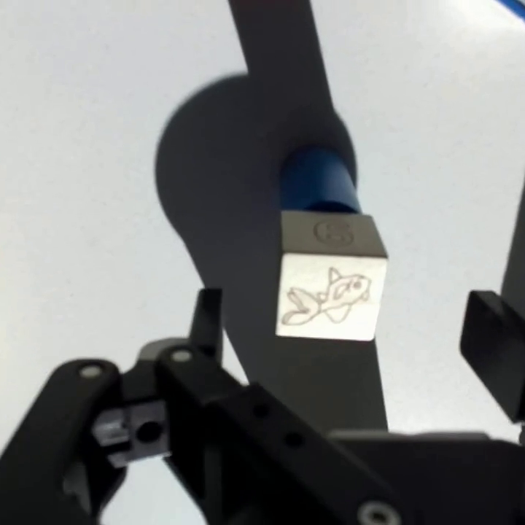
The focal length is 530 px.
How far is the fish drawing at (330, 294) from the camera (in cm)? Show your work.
Actual span ≈ 2.4 cm
Endpoints: (287, 297), (368, 293)
Span in pixels = √((368 - 287)² + (297 - 293)²) = 81 px
Distance = focal length × actual span / span in pixels = 530 × 2.4 / 81 = 15.7 cm
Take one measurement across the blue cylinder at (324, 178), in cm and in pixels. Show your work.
Actual span ≈ 3.0 cm
Endpoints: (281, 177), (353, 180)
Span in pixels = √((353 - 281)² + (180 - 177)²) = 72 px
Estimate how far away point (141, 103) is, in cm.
22.0
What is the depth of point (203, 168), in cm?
23.3
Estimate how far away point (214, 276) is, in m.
0.260
